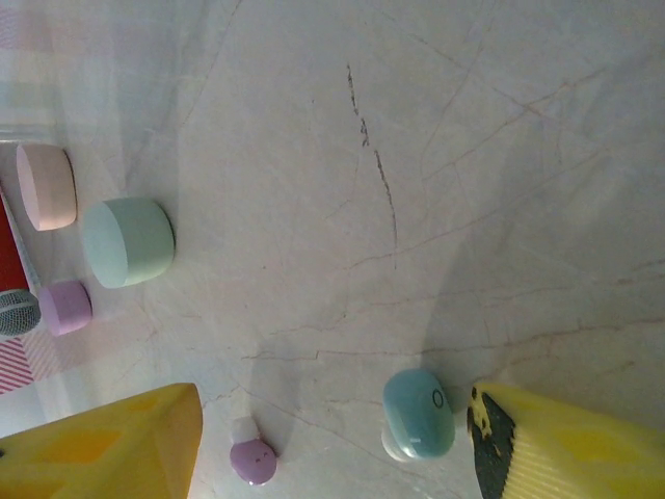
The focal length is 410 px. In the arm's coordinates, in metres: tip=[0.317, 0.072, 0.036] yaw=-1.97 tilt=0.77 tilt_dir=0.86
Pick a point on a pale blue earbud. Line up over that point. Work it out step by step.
Pale blue earbud: at (417, 414)
Where the gripper would land: (399, 361)
Error right in the picture: about 0.012 m
Error up in the picture: about -0.003 m
Picture right, in the arm's axes = (cos(yaw), sin(yaw)) = (cos(-1.97), sin(-1.97)) = (-0.389, -0.921)
Picture up, in the arm's axes = (-sin(yaw), cos(yaw)) = (0.921, -0.389)
Move = error right * picture right + error up * picture up = 0.012 * (-0.389, -0.921) + (-0.003) * (0.921, -0.389) = (-0.007, -0.010) m
Goal = tip + move = (0.317, 0.072) + (-0.007, -0.010) = (0.310, 0.062) m
Distance to move = sqrt((-0.007)^2 + (-0.010)^2) = 0.012 m
Lined up already (within 0.02 m)? 0.012 < 0.02, so yes
